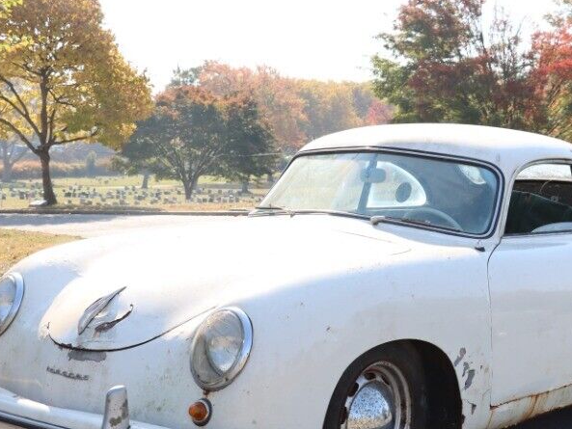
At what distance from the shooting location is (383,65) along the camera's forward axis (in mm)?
37156

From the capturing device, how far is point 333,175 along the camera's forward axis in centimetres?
486

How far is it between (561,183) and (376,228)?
1303mm

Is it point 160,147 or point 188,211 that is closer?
point 188,211

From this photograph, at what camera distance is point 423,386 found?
3.80 m

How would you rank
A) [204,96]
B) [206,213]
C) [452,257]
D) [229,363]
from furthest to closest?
[204,96], [206,213], [452,257], [229,363]

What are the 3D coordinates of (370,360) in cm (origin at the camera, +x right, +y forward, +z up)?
(33, 354, -56)

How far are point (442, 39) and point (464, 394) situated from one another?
3072 centimetres

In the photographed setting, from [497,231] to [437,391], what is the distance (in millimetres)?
816

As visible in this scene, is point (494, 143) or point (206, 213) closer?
point (494, 143)

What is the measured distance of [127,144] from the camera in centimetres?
5731

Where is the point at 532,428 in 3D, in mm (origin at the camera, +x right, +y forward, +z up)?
(1357, 4965, -1177)

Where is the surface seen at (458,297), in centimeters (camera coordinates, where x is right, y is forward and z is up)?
(73, 386, -35)

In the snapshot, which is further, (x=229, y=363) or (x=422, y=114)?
(x=422, y=114)

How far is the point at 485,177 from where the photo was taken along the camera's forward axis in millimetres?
4440

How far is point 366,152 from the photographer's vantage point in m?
4.80

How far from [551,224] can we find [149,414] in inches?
95.9

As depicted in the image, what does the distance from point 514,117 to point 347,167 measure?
28764 mm

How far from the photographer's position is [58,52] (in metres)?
34.2

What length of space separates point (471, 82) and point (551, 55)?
284 cm

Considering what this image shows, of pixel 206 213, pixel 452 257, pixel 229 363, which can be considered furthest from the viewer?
pixel 206 213

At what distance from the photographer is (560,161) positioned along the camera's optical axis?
16.1ft

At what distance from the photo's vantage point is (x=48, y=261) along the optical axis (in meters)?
4.27
